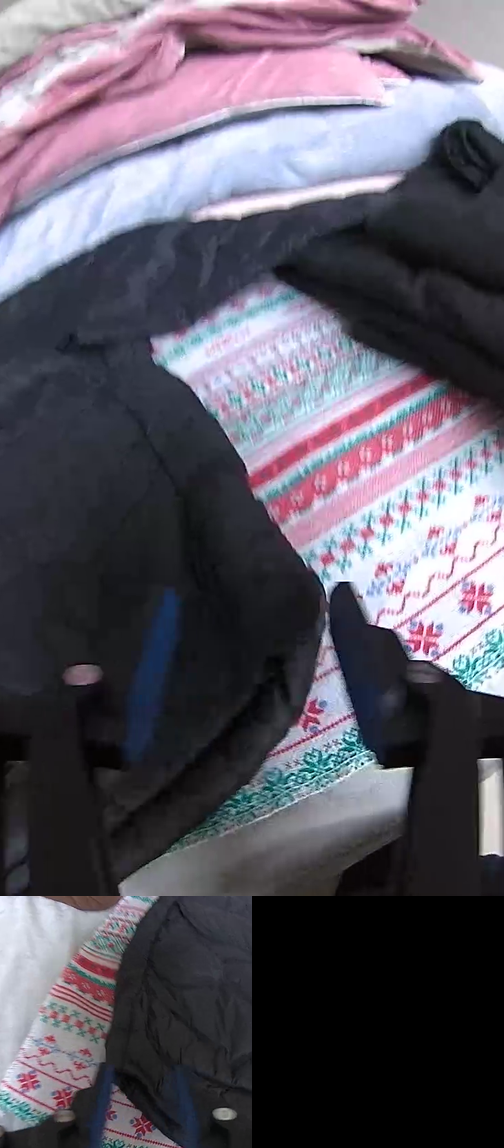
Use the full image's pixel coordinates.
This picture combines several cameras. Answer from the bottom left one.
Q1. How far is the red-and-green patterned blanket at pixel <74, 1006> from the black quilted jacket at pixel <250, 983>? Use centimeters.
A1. About 16.7cm, straight-line.

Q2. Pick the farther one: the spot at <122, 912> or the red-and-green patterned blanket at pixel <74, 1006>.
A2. The spot at <122, 912> sits farther back.

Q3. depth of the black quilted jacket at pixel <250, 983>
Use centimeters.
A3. Close to 21.1cm.

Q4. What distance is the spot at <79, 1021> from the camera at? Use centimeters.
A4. Roughly 19.6cm from the viewpoint.

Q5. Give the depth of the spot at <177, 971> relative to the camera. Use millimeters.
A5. It's about 205mm away.

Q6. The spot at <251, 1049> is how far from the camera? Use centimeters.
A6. Its depth is about 17.3cm.

